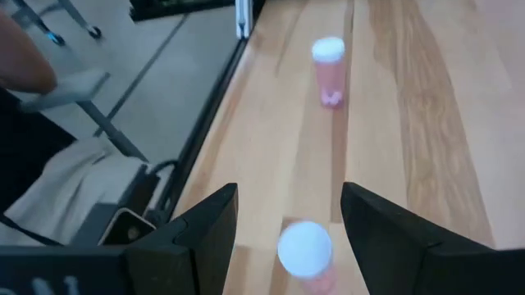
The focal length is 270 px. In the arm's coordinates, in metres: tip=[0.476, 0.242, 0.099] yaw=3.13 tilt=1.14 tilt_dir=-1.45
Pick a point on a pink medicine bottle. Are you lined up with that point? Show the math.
Pink medicine bottle: at (305, 248)
Going straight down, the gripper lands at: (307, 230)
Error right in the picture ≈ -0.002 m
Error up in the picture ≈ -0.009 m
Picture right, in the arm's axes = (cos(yaw), sin(yaw)) = (cos(3.13), sin(3.13)) = (-1.000, 0.012)
Picture up, in the arm's axes = (-sin(yaw), cos(yaw)) = (-0.012, -1.000)
Move = error right × picture right + error up × picture up = -0.002 × (-1.000, 0.012) + (-0.009) × (-0.012, -1.000) = (0.002, 0.009) m
New position = tip + move = (0.476, 0.242) + (0.002, 0.009) = (0.478, 0.251) m
Distance to move = √(0.002² + 0.009²) = 0.009 m
Lined up (within 0.02 m)? 0.009 < 0.02, so yes
